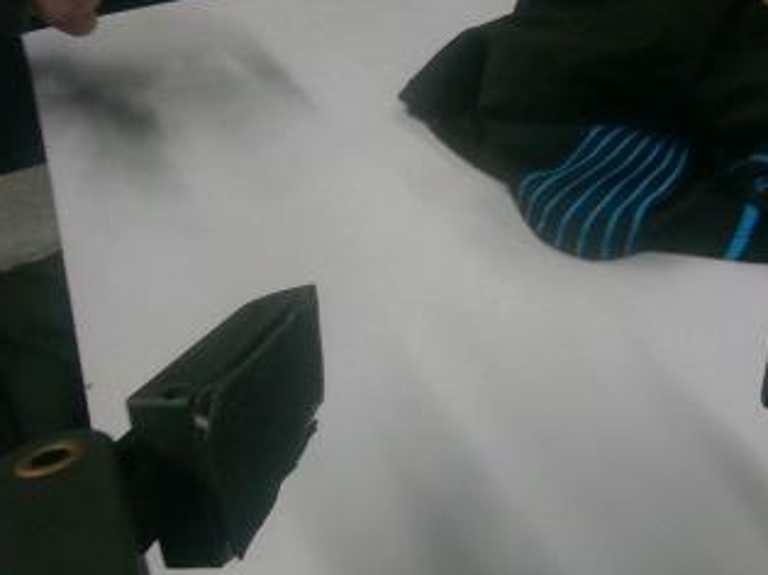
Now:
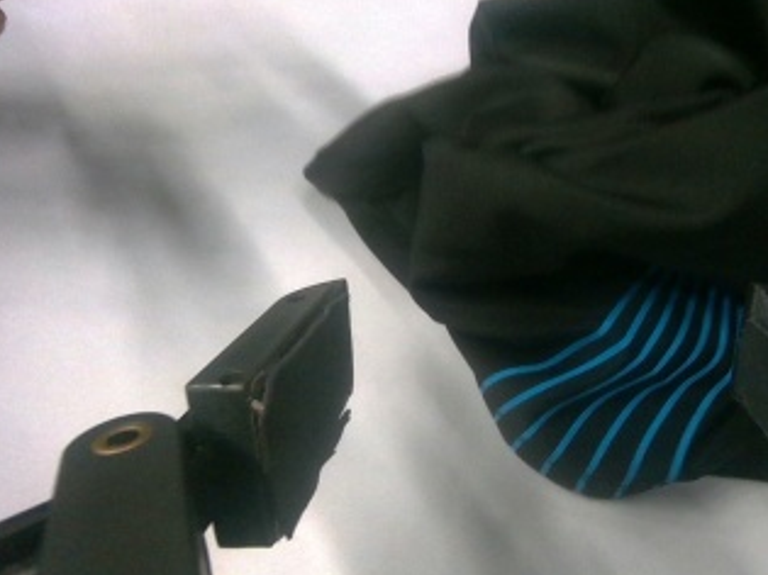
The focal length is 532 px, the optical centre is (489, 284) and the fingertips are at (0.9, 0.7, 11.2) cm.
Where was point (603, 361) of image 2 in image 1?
[591, 158]
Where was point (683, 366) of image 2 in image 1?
[643, 166]
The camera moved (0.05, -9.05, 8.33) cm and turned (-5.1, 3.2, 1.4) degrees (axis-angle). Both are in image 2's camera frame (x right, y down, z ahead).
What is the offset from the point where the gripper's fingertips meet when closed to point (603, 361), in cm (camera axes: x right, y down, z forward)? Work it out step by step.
Match in image 1: (591, 158)
Lens distortion: small
Corrected for the turn = (591, 158) rotated by (5.1, -3.2, -1.4) degrees = (559, 106)
Shift in y = 106 - 361 = -255 px
Pixels from centre = 106 - 284 = -178 px
Depth = (focal length * move down - pixels from centre * move ahead) / shift = (532 * (-9.05) - (-178) * 8.33) / (-255) = (-4814.6 - (-1482.74)) / (-255) = -3331.86 / (-255) = 13.1 cm
Right of the camera = (x - centre x) * depth / focal length = (603 - 489) * 13.1 / 532 = 2.8 cm
Down from the camera = (y - centre y) * depth / focal length = (361 - 284) * 13.1 / 532 = 1.9 cm
From the fingertips = (right, down, depth) - fingertips = (2.8, 1.9, 13.1) - (0.9, 0.7, 11.2) = (1.9, 1.2, 1.9) cm
Would closing now pinch that exact spot? maybe
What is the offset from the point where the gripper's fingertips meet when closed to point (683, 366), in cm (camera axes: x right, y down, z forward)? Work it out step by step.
Match in image 1: (643, 166)
Lens distortion: small
Corrected for the turn = (643, 166) rotated by (5.1, -3.2, -1.4) degrees = (611, 114)
Shift in y = 114 - 366 = -252 px
Pixels from centre = 114 - 284 = -170 px
Depth = (focal length * move down - pixels from centre * move ahead) / shift = (532 * (-9.05) - (-170) * 8.33) / (-252) = (-4814.6 - (-1416.1)) / (-252) = -3398.5 / (-252) = 13.5 cm
Right of the camera = (x - centre x) * depth / focal length = (683 - 489) * 13.5 / 532 = 4.9 cm
Down from the camera = (y - centre y) * depth / focal length = (366 - 284) * 13.5 / 532 = 2.1 cm
From the fingertips = (right, down, depth) - fingertips = (4.9, 2.1, 13.5) - (0.9, 0.7, 11.2) = (4.0, 1.4, 2.3) cm
Would closing now pinch that exact spot? no
